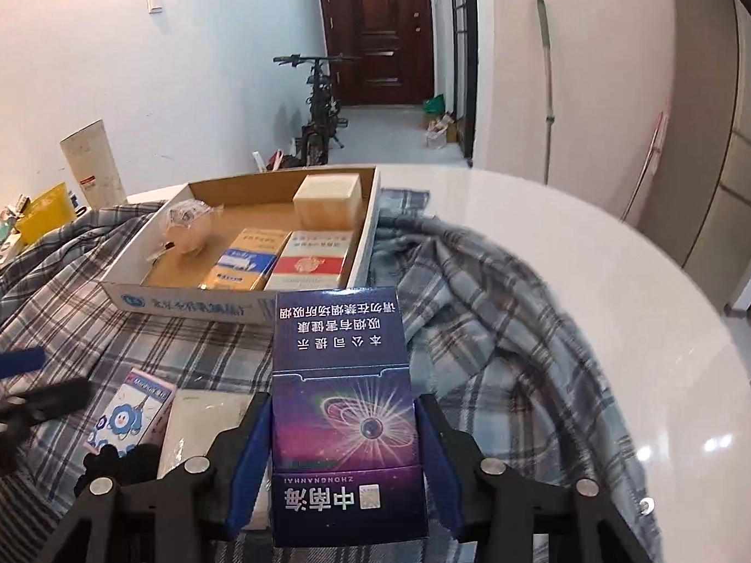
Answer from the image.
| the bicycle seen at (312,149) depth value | 1717 mm |
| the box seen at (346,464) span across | 47 mm |
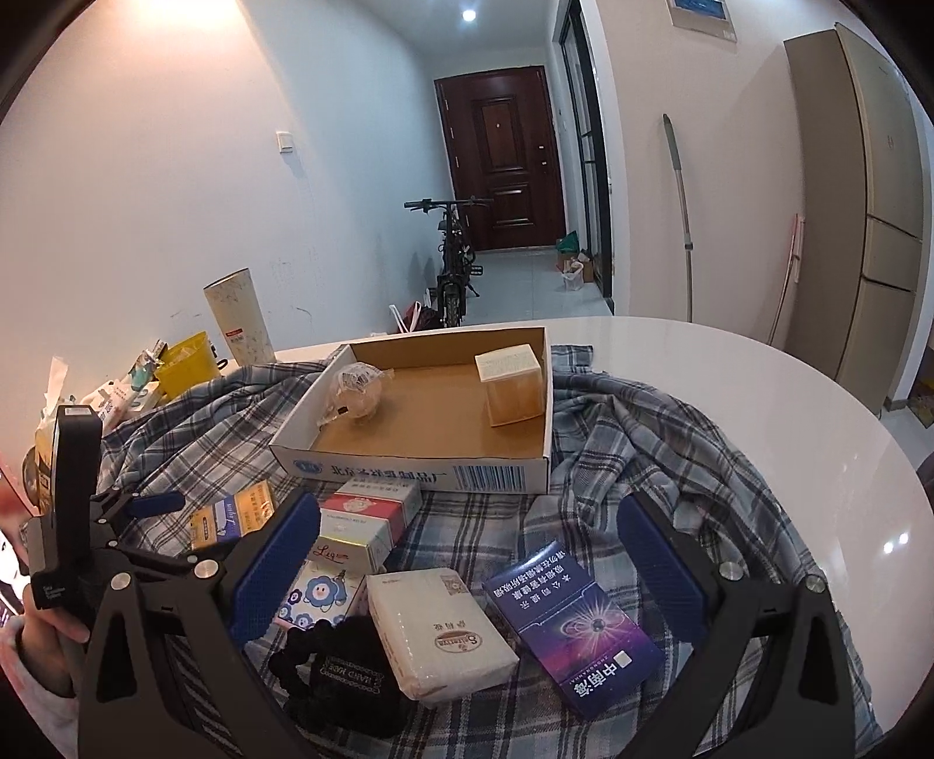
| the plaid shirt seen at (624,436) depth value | 254 mm |
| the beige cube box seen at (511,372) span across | 48 mm |
